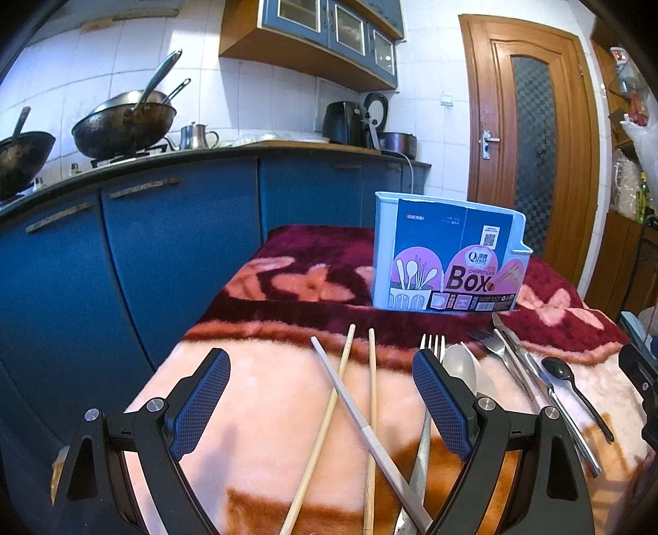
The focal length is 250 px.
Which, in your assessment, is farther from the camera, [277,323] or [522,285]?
[522,285]

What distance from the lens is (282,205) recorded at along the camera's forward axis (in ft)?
2.19

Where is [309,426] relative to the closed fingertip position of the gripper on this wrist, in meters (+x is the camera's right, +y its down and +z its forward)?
(-0.009, 0.054, 0.007)

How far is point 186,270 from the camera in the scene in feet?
1.67

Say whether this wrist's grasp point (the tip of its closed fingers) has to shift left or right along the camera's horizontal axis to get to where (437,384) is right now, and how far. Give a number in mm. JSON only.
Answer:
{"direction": "right", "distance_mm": 43}

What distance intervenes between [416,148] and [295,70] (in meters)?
0.89

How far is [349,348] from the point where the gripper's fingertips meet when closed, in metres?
0.07

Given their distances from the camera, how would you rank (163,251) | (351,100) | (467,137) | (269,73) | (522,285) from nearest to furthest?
(522,285), (163,251), (269,73), (467,137), (351,100)

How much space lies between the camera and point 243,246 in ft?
2.01

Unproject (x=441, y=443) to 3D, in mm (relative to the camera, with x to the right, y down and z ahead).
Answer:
(71, 97, 118)

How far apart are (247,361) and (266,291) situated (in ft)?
0.44

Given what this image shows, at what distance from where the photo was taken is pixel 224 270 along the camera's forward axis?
58.8 cm

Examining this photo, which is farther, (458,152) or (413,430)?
(458,152)

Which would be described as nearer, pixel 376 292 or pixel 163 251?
pixel 376 292

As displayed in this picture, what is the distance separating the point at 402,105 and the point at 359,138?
611mm

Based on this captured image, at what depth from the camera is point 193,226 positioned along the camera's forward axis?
0.49 meters

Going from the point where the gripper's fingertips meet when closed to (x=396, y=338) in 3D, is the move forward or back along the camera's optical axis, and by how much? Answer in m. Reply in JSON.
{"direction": "forward", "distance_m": 0.079}

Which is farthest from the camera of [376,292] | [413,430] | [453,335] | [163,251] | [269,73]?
[269,73]

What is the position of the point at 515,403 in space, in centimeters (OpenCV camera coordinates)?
(14.2, 9.0, 13.1)

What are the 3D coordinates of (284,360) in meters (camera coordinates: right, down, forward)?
(-0.030, 0.061, 0.190)

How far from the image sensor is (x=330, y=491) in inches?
3.86

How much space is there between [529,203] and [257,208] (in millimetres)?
1437

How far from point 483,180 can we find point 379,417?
153.5 centimetres

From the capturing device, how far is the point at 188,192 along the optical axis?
1.498ft

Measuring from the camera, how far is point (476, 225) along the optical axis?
7.93 inches

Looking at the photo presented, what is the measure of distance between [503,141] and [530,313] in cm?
137.5

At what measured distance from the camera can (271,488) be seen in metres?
0.10
